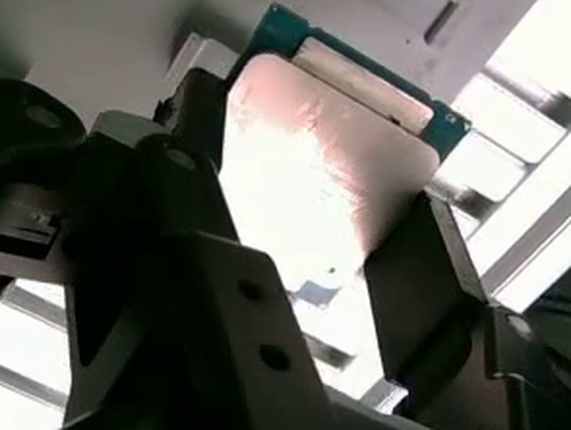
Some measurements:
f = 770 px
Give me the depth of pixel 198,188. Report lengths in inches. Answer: 4 in
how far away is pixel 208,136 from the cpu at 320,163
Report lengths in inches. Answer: 1 in
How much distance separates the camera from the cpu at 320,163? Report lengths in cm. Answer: 15 cm
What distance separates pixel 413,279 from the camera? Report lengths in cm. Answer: 15 cm
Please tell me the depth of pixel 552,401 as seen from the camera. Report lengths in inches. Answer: 4 in
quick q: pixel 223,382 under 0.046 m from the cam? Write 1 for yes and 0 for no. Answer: 0
